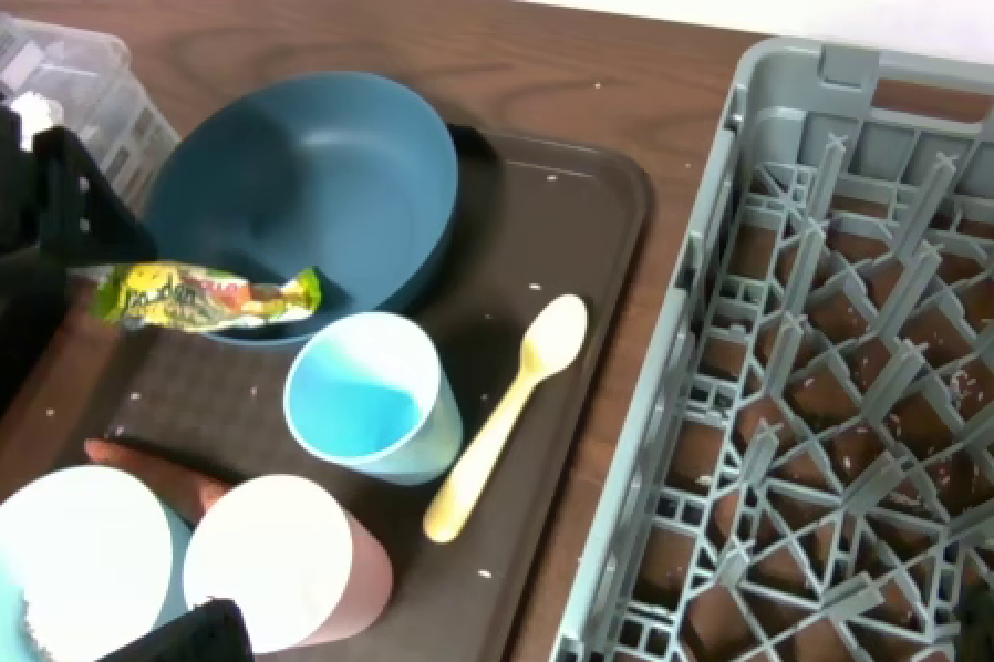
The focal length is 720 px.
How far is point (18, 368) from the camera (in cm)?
45.6
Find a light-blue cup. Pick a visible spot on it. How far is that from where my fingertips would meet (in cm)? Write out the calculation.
Where the fingertips would meet: pixel (587, 658), depth ≈ 9.5 cm
Light-blue cup: pixel (370, 408), depth ≈ 38.6 cm
Forward = object depth − fingertip depth = 38.6 − 9.5 = 29.1 cm
Right of the fingertips ≈ -11.7 cm
Down from the fingertips ≈ -2.7 cm
Straight-line distance = √(forward² + right² + down²) = √(29.1² + (-11.7)² + (-2.7)²) = 31.5 cm
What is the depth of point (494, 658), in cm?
36.2
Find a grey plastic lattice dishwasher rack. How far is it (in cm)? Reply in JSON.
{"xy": [966, 395], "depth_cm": 39.0}
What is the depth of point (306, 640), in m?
0.30
